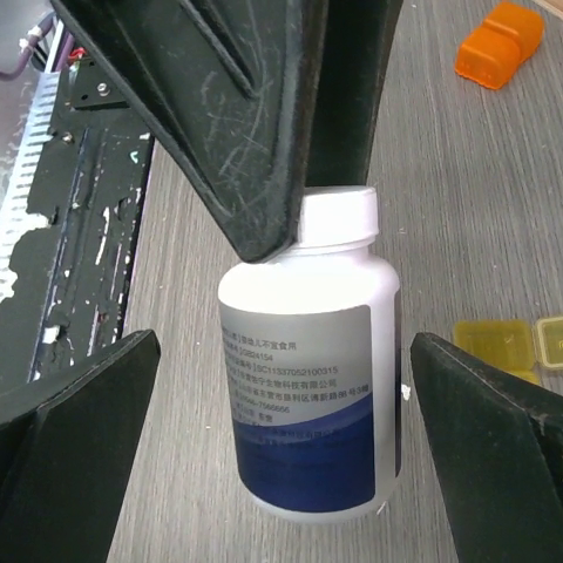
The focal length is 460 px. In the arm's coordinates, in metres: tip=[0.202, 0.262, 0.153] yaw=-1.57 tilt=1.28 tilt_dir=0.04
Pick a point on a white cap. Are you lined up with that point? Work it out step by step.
White cap: at (338, 216)
Where the gripper would land if lowered vertically: (282, 341)
Error right in the image ≈ 0.022 m
Error up in the image ≈ 0.014 m
Image right, in the arm's axes = (cos(yaw), sin(yaw)) = (cos(-1.57), sin(-1.57)) = (0.001, -1.000)
Image up, in the arm's axes = (-sin(yaw), cos(yaw)) = (1.000, 0.001)
Move = error right × image right + error up × image up = 0.022 × (0.001, -1.000) + 0.014 × (1.000, 0.001) = (0.014, -0.022) m
Goal = tip + move = (0.202, 0.262) + (0.014, -0.022) = (0.216, 0.240) m
Length of the move = √(0.014² + (-0.022)²) = 0.026 m
Lined up (within 0.02 m)? 0.026 ≥ 0.02, so no
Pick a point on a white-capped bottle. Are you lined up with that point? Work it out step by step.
White-capped bottle: at (310, 317)
Where the gripper would land if lowered vertically: (282, 341)
Error right in the image ≈ 0.014 m
Error up in the image ≈ -0.008 m (measured in the arm's xy plane; from this camera angle, the point appears above the landing spot)
Image right, in the arm's axes = (cos(yaw), sin(yaw)) = (cos(-1.57), sin(-1.57)) = (0.001, -1.000)
Image up, in the arm's axes = (-sin(yaw), cos(yaw)) = (1.000, 0.001)
Move = error right × image right + error up × image up = 0.014 × (0.001, -1.000) + (-0.008) × (1.000, 0.001) = (-0.008, -0.014) m
Goal = tip + move = (0.202, 0.262) + (-0.008, -0.014) = (0.194, 0.248) m
Length of the move = √((-0.008)² + (-0.014)²) = 0.016 m
Lined up (within 0.02 m)? 0.016 < 0.02, so yes
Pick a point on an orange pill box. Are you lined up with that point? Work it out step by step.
Orange pill box: at (492, 53)
Where the gripper would land if lowered vertically: (282, 341)
Error right in the image ≈ 0.131 m
Error up in the image ≈ 0.234 m
Image right, in the arm's axes = (cos(yaw), sin(yaw)) = (cos(-1.57), sin(-1.57)) = (0.001, -1.000)
Image up, in the arm's axes = (-sin(yaw), cos(yaw)) = (1.000, 0.001)
Move = error right × image right + error up × image up = 0.131 × (0.001, -1.000) + 0.234 × (1.000, 0.001) = (0.234, -0.131) m
Goal = tip + move = (0.202, 0.262) + (0.234, -0.131) = (0.436, 0.131) m
Length of the move = √(0.234² + (-0.131)²) = 0.268 m
Lined up (within 0.02 m)? 0.268 ≥ 0.02, so no
